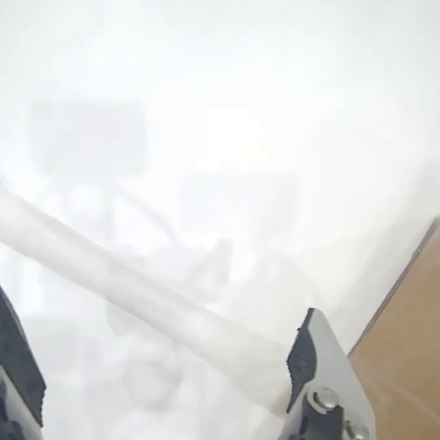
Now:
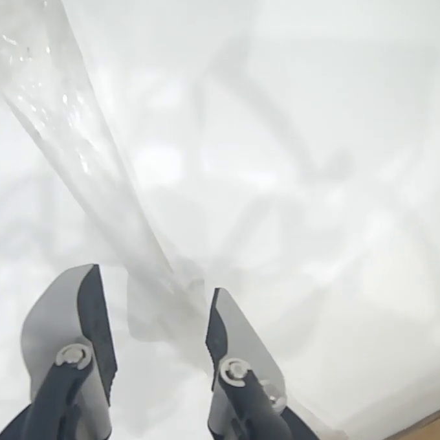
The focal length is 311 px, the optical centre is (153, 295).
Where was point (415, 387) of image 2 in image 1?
[346, 303]
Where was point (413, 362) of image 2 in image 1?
[334, 282]
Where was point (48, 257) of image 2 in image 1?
[59, 265]
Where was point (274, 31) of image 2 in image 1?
[175, 100]
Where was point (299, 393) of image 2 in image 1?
[267, 332]
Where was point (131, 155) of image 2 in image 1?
[108, 181]
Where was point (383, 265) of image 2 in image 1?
[283, 216]
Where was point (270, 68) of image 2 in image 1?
[178, 119]
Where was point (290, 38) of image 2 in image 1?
[184, 102]
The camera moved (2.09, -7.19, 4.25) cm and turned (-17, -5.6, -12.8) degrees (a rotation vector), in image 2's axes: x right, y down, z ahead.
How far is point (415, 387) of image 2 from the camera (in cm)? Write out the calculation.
In image 1: (346, 303)
Lens distortion: too large to triangulate
Estimated depth ≈ 15.5 cm
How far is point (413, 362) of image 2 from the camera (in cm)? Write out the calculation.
In image 1: (334, 282)
Lens distortion: too large to triangulate
Estimated depth ≈ 14.8 cm
